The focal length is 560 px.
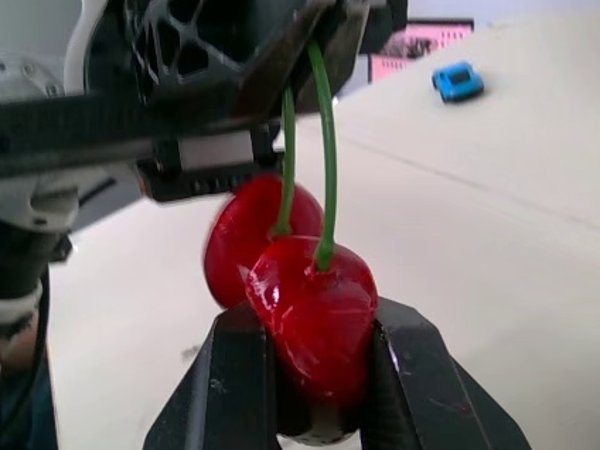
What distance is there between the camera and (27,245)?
238 mm

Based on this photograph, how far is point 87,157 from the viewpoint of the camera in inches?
4.93

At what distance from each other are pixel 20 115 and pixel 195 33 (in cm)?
5.6

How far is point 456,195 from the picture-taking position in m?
0.471

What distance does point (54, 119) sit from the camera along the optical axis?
0.400 ft

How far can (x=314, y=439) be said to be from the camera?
0.257ft

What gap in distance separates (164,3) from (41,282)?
0.214 metres

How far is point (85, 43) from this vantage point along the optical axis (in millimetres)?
151

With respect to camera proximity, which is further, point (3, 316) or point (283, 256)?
point (3, 316)

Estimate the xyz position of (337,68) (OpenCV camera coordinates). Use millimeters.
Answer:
(5, -21, 78)

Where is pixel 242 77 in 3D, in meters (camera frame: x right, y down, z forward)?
(-0.008, -0.021, 0.079)

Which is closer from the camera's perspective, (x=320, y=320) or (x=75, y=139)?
(x=320, y=320)

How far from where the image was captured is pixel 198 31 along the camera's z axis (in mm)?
87

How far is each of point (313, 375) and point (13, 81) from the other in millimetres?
133

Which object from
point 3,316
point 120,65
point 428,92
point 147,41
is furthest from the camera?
point 428,92

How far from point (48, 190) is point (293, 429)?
0.617 feet

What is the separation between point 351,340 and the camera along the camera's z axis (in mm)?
75

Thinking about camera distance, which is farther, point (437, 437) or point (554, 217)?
point (554, 217)

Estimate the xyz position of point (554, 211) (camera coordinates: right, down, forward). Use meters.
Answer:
(0.180, -0.009, 0.409)

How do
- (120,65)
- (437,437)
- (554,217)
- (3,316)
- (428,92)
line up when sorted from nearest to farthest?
(437,437) → (120,65) → (3,316) → (554,217) → (428,92)

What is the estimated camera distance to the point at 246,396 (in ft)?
0.208

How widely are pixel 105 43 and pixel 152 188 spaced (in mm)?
47

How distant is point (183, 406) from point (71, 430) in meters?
0.376
